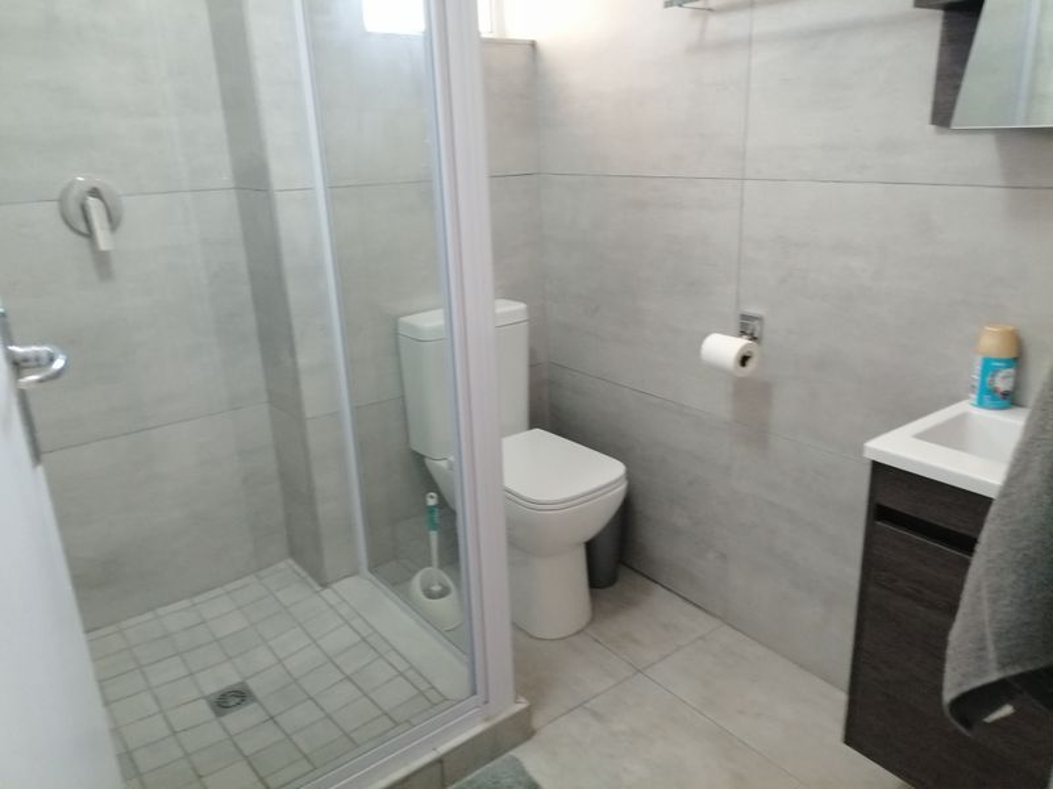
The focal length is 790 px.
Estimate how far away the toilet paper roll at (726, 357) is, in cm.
191.2
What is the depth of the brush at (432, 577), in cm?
222.5
